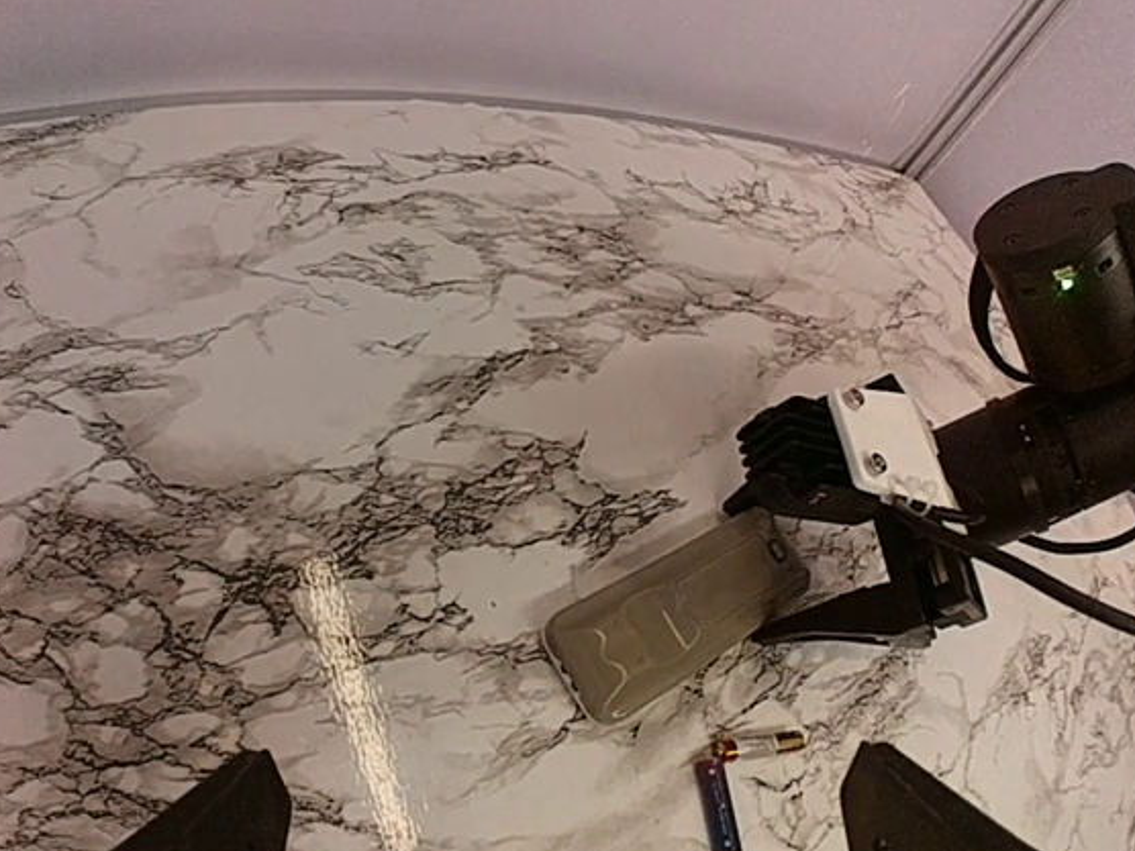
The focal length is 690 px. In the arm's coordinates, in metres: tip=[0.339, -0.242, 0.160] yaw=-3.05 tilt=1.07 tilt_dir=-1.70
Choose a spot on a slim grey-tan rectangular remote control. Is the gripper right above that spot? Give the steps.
Slim grey-tan rectangular remote control: at (664, 619)
Spot straight below the gripper: (406, 827)
Offset right in the image ≈ 0.097 m
Offset up in the image ≈ 0.086 m
Image right, in the arm's axes = (cos(yaw), sin(yaw)) = (cos(-3.05), sin(-3.05)) = (-0.996, -0.091)
Image up, in the arm's axes = (-sin(yaw), cos(yaw)) = (0.091, -0.996)
Move = offset right · image right + offset up · image up = 0.097 · (-0.996, -0.091) + 0.086 · (0.091, -0.996) = (-0.089, -0.094) m
Goal = tip + move = (0.339, -0.242) + (-0.089, -0.094) = (0.250, -0.336) m
Length of the move = √((-0.089)² + (-0.094)²) = 0.129 m
Lined up (within 0.02 m)? 0.129 ≥ 0.02, so no
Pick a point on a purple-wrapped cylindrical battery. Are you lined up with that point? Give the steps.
Purple-wrapped cylindrical battery: at (711, 772)
Spot straight below the gripper: (406, 827)
Offset right in the image ≈ 0.120 m
Offset up in the image ≈ 0.024 m
Image right, in the arm's axes = (cos(yaw), sin(yaw)) = (cos(-3.05), sin(-3.05)) = (-0.996, -0.091)
Image up, in the arm's axes = (-sin(yaw), cos(yaw)) = (0.091, -0.996)
Move = offset right · image right + offset up · image up = 0.120 · (-0.996, -0.091) + 0.024 · (0.091, -0.996) = (-0.117, -0.035) m
Goal = tip + move = (0.339, -0.242) + (-0.117, -0.035) = (0.222, -0.277) m
Length of the move = √((-0.117)² + (-0.035)²) = 0.122 m
Lined up (within 0.02 m)? 0.122 ≥ 0.02, so no
